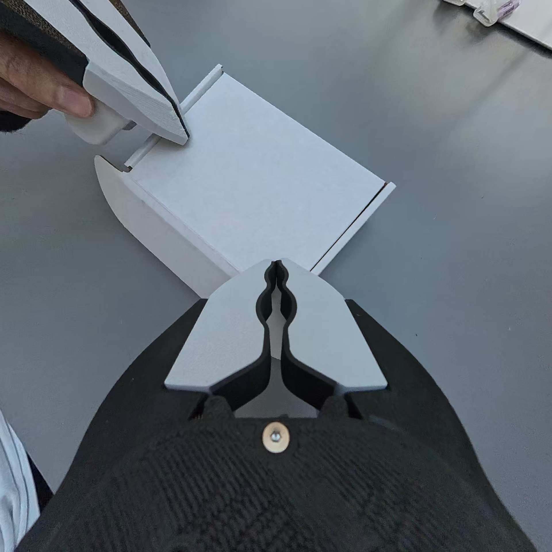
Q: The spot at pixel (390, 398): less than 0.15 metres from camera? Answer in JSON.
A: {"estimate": true}
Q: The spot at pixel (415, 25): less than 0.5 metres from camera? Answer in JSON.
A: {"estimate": true}
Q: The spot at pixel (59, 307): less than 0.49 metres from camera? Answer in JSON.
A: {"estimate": true}
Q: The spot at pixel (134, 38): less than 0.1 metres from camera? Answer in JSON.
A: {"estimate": false}
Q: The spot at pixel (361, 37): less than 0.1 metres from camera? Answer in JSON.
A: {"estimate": false}
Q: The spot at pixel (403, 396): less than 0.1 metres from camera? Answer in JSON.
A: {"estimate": true}
